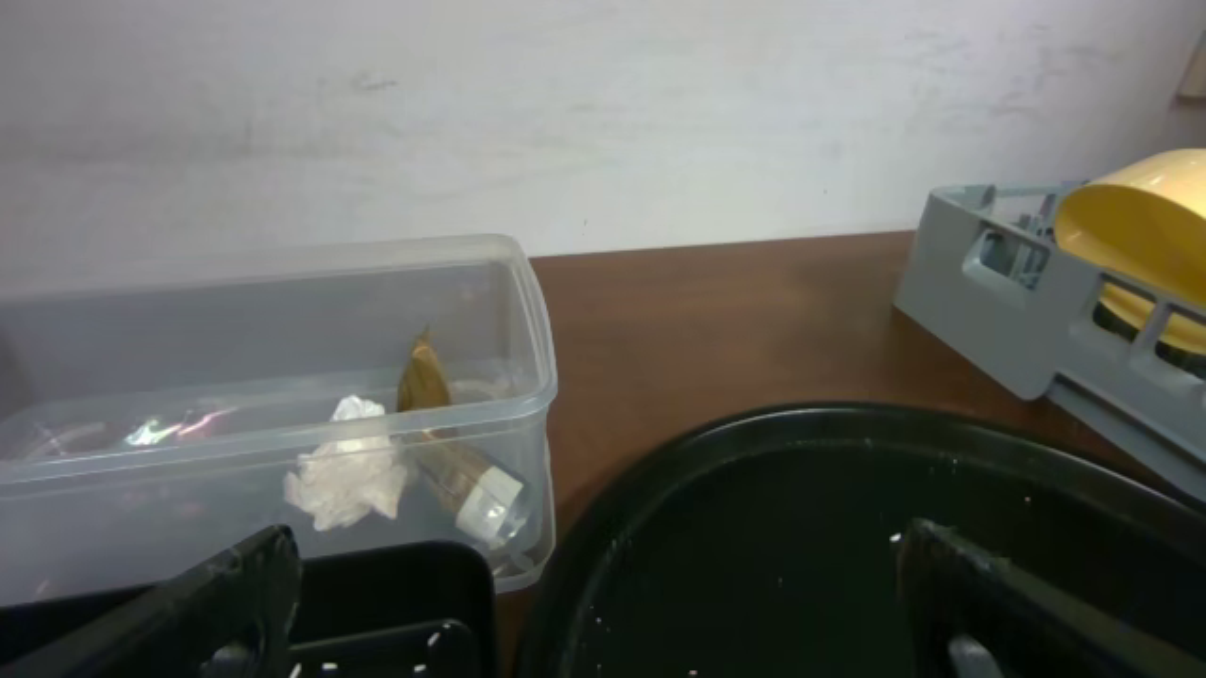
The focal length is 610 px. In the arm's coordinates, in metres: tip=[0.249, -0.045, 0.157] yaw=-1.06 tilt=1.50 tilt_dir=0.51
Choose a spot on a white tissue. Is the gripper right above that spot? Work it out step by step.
White tissue: at (345, 486)
Where the gripper would land: below the image
Gap right in the image: about -0.099 m
Gap up in the image: about 0.113 m
Image right, in the arm's axes = (cos(yaw), sin(yaw)) = (cos(-1.06), sin(-1.06)) = (0.489, -0.872)
Image up, in the arm's axes = (-sin(yaw), cos(yaw)) = (0.872, 0.489)
Move = gap right * image right + gap up * image up = -0.099 * (0.489, -0.872) + 0.113 * (0.872, 0.489) = (0.050, 0.142) m
Goal = tip + move = (0.249, -0.045) + (0.050, 0.142) = (0.299, 0.097) m
Length of the move = sqrt(0.050^2 + 0.142^2) = 0.151 m
Lined up (within 0.02 m)? 0.151 >= 0.02, so no
